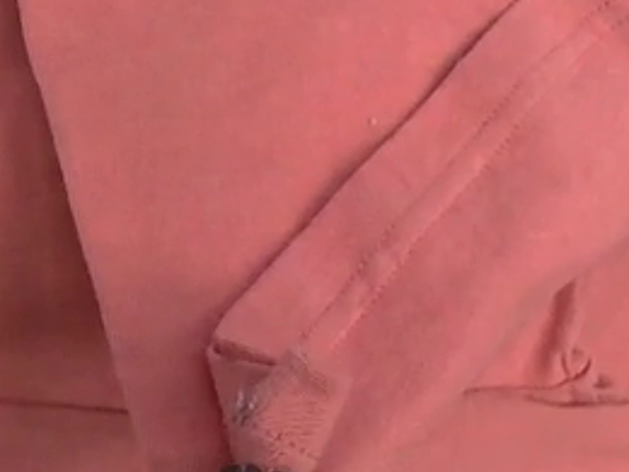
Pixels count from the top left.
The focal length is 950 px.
Prompt: I want to know how far the spot at (443, 378) is from the camera. [centimeters] Roughly is fine. Leave out the unit.
Response: 21

Prompt: What depth does the camera see the spot at (465, 453) at in centimeters? Roughly is fine. Leave out the unit.
Response: 28

Prompt: What's the camera depth reading for the spot at (78, 13) in centimeters? Roughly is fine. Leave out the unit.
Response: 20

Prompt: For the log: distance between the spot at (465, 453) and the spot at (441, 233) in centimeters? Roughly is fine. Leave out the unit.
Response: 9

